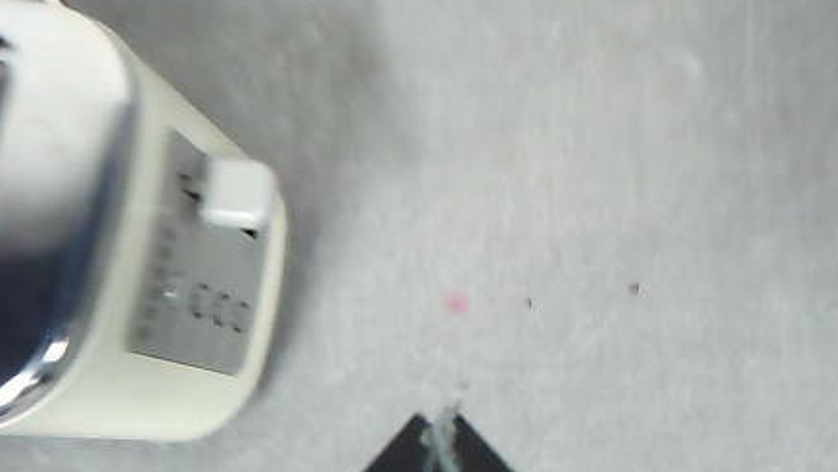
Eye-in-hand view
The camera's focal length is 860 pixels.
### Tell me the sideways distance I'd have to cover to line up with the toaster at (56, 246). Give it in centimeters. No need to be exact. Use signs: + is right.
-13

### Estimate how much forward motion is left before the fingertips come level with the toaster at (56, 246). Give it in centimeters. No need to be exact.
15

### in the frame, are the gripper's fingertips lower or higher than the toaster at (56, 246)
lower

